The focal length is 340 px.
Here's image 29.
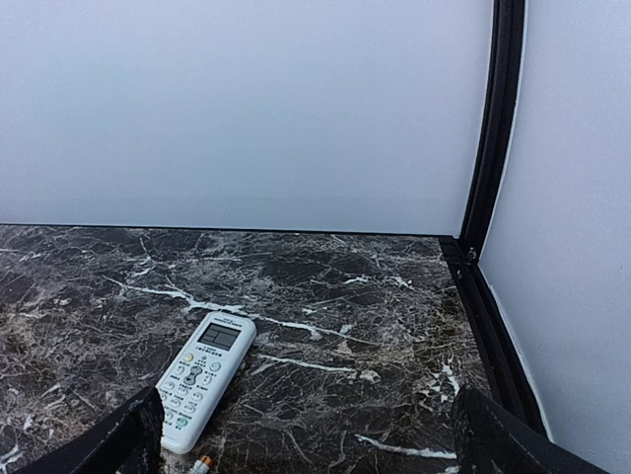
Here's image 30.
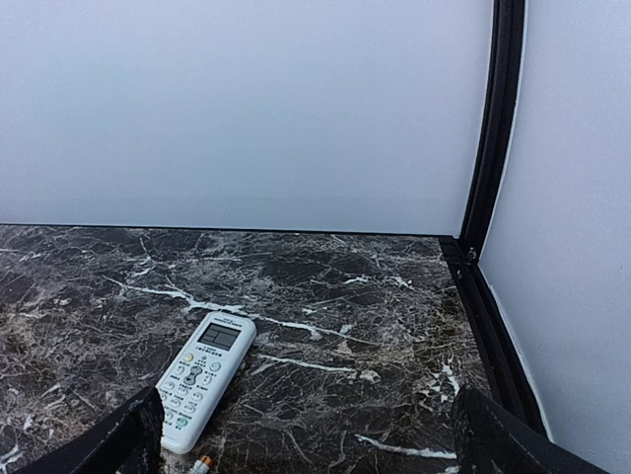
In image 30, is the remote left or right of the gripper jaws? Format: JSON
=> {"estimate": "left"}
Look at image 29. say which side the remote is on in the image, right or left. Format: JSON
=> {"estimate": "left"}
